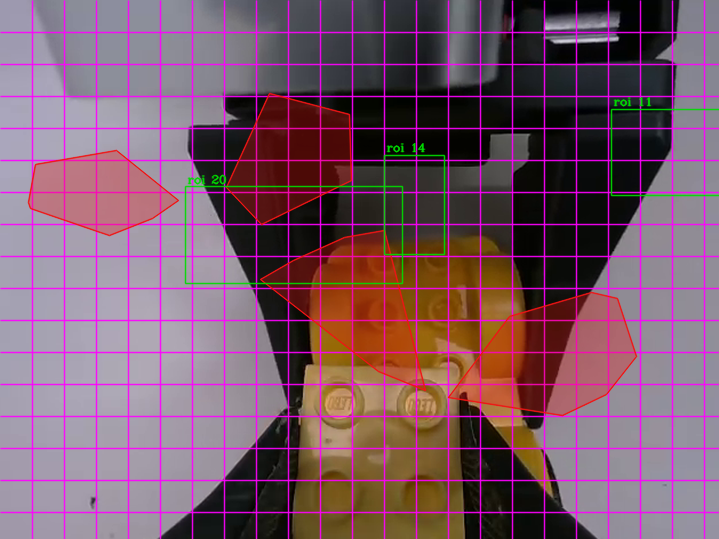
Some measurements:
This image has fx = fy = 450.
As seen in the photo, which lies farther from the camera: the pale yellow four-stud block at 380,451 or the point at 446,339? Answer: The point at 446,339
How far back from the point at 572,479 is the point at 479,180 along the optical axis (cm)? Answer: 4.0 centimeters
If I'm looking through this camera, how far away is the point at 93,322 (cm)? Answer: 15.6 centimeters
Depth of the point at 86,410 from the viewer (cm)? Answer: 14.5 centimeters
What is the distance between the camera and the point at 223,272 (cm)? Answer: 16.0 centimeters
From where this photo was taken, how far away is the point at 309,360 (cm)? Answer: 12.5 centimeters
